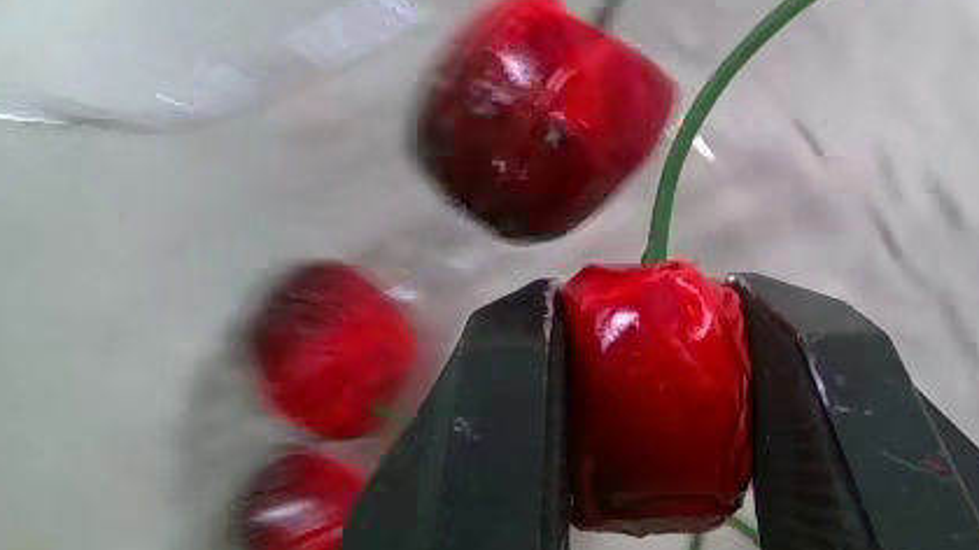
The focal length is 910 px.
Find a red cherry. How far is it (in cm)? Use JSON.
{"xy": [544, 113], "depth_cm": 10.7}
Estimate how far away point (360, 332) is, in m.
0.170
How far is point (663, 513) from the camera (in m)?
0.087
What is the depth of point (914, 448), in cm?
6.6
